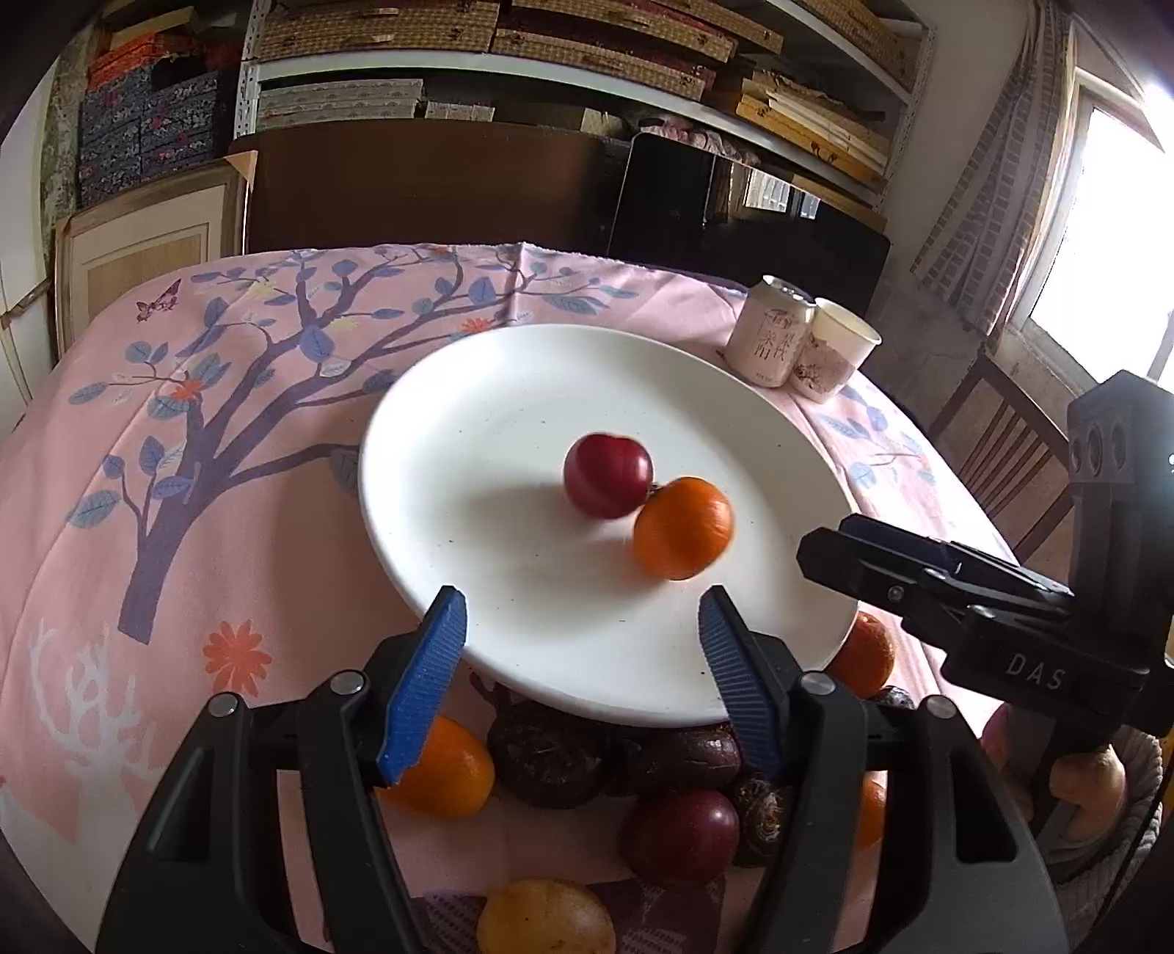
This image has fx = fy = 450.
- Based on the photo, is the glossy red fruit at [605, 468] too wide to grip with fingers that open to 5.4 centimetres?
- no
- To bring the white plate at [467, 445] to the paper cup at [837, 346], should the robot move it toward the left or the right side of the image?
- right
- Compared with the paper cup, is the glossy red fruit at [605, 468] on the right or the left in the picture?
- left
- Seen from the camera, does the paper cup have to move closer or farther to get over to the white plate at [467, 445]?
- closer
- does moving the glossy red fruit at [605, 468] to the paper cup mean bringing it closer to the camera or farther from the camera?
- farther
